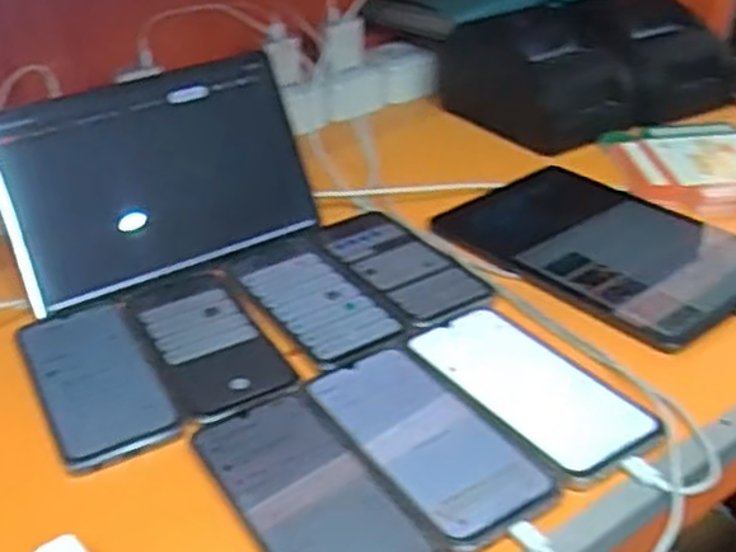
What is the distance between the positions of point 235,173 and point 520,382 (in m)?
0.314

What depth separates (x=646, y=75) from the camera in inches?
36.42

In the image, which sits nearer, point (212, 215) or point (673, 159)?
point (212, 215)

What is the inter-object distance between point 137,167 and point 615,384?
0.405 m

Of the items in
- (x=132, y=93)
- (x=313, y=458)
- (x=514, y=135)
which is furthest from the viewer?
(x=514, y=135)

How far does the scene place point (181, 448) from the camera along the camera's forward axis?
537 millimetres

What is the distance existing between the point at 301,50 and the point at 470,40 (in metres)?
0.185

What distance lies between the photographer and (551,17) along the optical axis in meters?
1.003

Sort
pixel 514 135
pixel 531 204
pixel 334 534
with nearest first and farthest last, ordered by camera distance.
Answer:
pixel 334 534 → pixel 531 204 → pixel 514 135

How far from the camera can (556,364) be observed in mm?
585

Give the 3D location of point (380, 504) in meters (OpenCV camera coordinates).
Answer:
(0.007, 0.128, 0.490)

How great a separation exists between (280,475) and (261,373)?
9.9cm

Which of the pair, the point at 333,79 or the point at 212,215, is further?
the point at 333,79

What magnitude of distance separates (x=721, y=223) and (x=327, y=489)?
43.9cm

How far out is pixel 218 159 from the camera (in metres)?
0.735

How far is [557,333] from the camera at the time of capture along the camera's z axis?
62.1cm

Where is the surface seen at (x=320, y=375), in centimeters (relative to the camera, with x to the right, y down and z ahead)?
(-3.2, 6.7, 58.8)

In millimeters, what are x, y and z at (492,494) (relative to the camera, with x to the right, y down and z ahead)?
(69, 122, 491)

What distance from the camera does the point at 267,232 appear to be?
2.478 feet

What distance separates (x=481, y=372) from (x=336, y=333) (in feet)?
0.361

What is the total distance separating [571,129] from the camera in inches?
36.00

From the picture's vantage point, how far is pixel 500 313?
63.9 cm

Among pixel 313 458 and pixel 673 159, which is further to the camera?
pixel 673 159
